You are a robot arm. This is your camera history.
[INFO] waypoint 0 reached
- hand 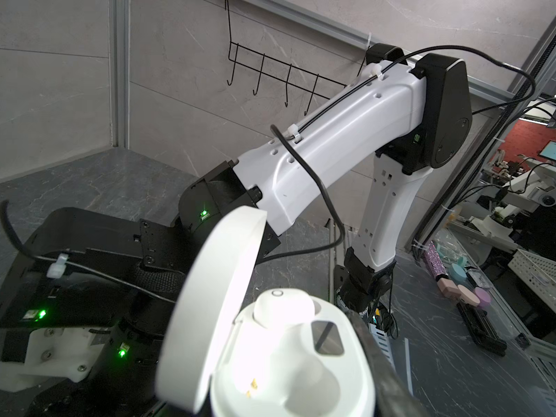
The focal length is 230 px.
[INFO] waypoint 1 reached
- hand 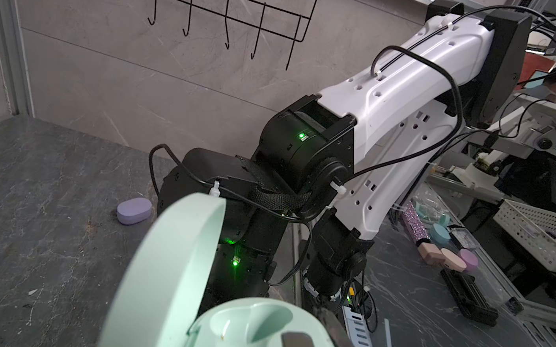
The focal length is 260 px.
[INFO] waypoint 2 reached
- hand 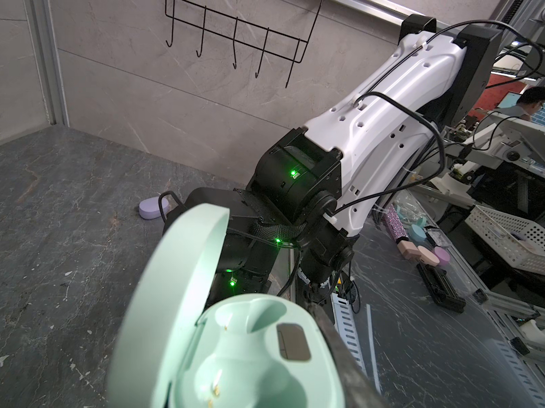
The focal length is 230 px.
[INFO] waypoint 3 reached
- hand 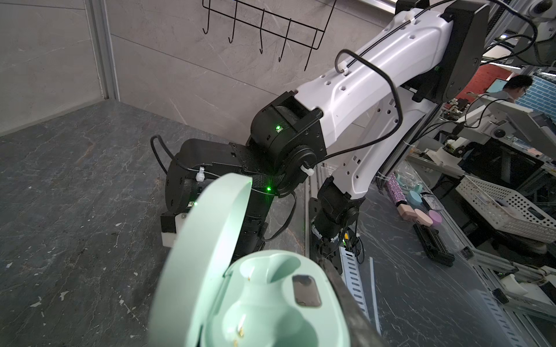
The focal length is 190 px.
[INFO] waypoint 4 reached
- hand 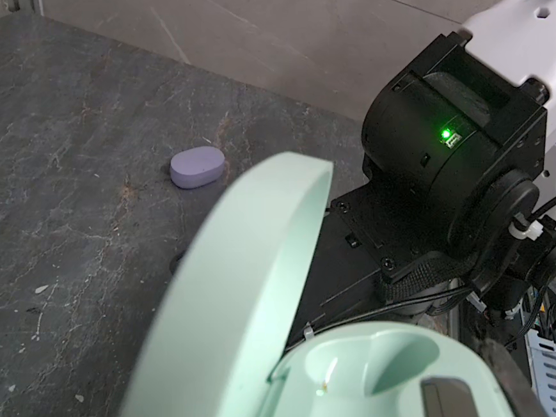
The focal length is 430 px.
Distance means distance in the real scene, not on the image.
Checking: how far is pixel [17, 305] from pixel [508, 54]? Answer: Approx. 42.1 cm
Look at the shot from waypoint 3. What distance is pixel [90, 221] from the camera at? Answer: Approx. 34.7 cm
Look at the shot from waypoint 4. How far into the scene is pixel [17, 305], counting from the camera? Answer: Approx. 43.1 cm
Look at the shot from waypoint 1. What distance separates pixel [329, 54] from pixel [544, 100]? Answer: Approx. 50.1 cm
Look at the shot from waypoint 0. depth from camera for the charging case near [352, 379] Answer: Approx. 5.8 cm
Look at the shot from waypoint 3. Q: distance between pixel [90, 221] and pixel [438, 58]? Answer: Approx. 58.6 cm
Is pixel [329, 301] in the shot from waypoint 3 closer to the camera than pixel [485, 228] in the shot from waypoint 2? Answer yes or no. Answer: Yes
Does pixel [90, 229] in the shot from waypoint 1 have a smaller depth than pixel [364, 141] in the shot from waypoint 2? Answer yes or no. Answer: No
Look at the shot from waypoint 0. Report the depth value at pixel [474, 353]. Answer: Approx. 49.4 cm
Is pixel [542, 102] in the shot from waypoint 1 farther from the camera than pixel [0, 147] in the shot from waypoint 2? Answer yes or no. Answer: Yes
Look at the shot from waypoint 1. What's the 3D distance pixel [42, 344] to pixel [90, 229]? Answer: Approx. 17.8 cm
